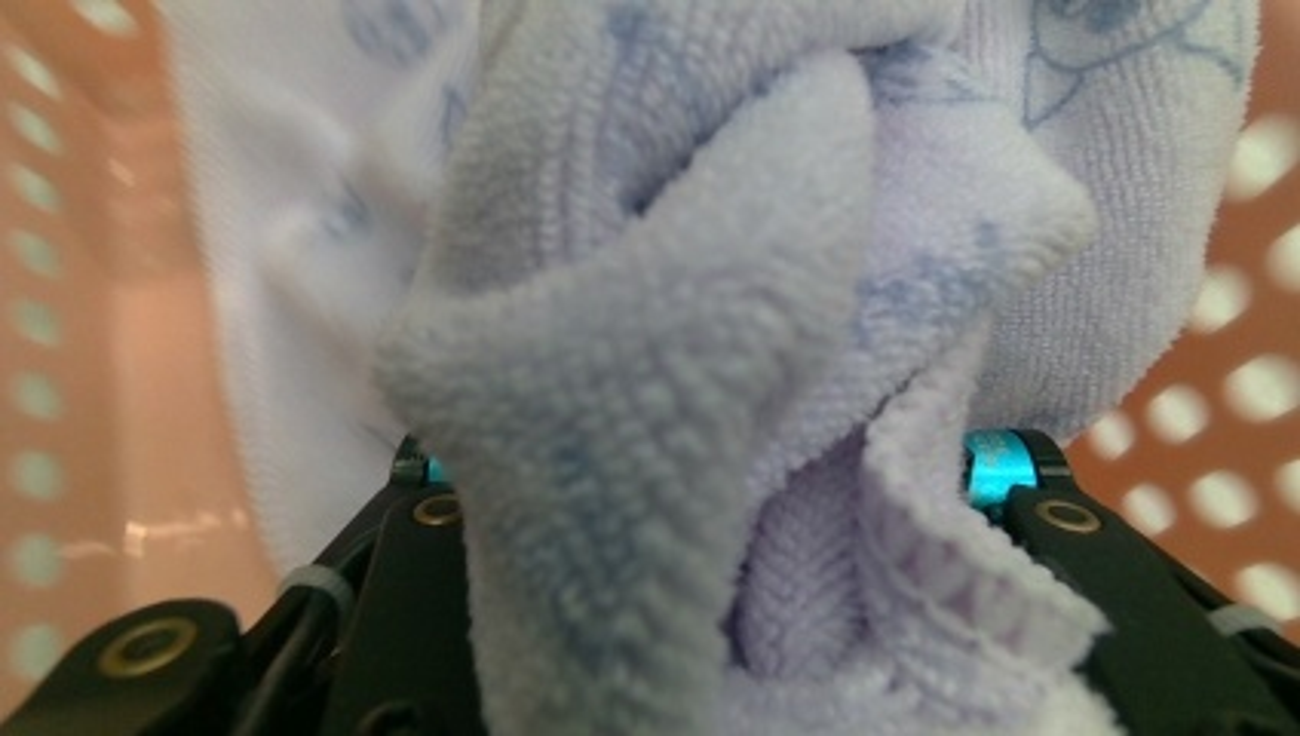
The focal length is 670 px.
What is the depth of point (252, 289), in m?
0.153
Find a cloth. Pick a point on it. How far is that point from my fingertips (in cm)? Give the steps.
Where the fingertips would meet: pixel (707, 411), depth ≈ 11.4 cm
Cloth: pixel (814, 222), depth ≈ 5.5 cm
Ahead = object depth − fingertip depth = 5.5 − 11.4 = -5.9 cm
Right of the fingertips ≈ 0.4 cm
Down from the fingertips ≈ -1.9 cm
Straight-line distance = √(ahead² + right² + down²) = √((-5.9)² + 0.4² + (-1.9)²) = 6.2 cm
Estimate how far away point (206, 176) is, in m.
0.155
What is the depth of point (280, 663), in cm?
6.2
